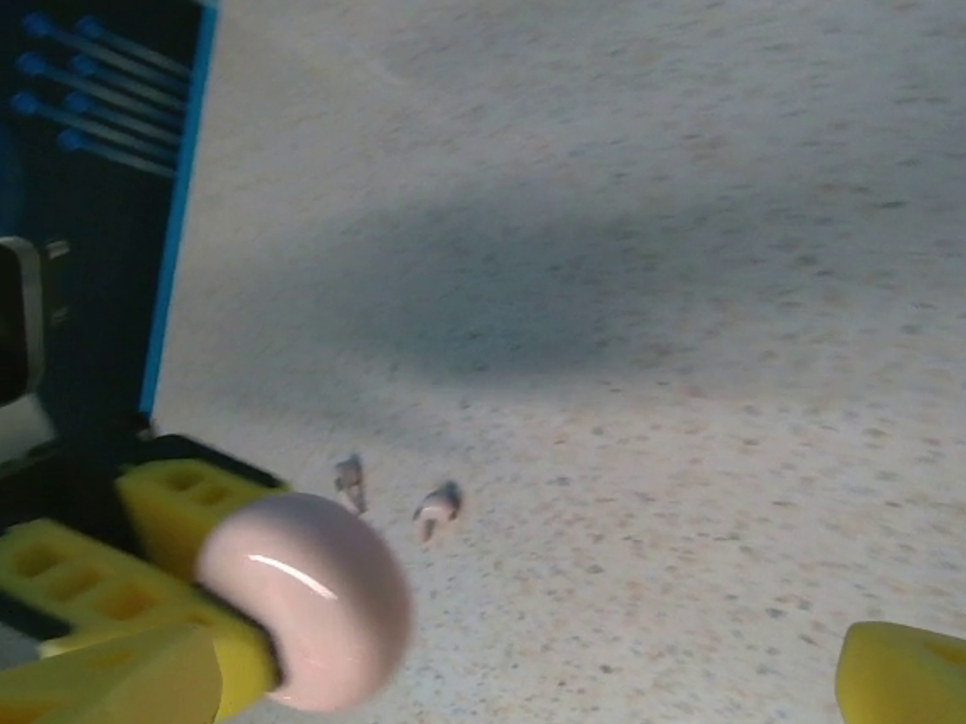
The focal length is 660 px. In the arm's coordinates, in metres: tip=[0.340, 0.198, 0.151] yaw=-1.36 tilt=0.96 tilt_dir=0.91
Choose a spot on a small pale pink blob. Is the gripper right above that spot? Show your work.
Small pale pink blob: pixel (294, 561)
Where the gripper would land: (850, 601)
Offset right in the picture ~ -0.052 m
Offset up in the picture ~ 0.013 m
Picture right, in the arm's axes = (cos(yaw), sin(yaw)) = (cos(-1.36), sin(-1.36)) = (0.209, -0.978)
Picture up, in the arm's axes = (-sin(yaw), cos(yaw)) = (0.978, 0.209)
Move = offset right * picture right + offset up * picture up = -0.052 * (0.209, -0.978) + 0.013 * (0.978, 0.209) = (0.002, 0.054) m
Goal = tip + move = (0.340, 0.198) + (0.002, 0.054) = (0.342, 0.252) m
Length of the move = sqrt(0.002**2 + 0.054**2) = 0.054 m
Lined up (within 0.02 m)? 0.054 >= 0.02, so no
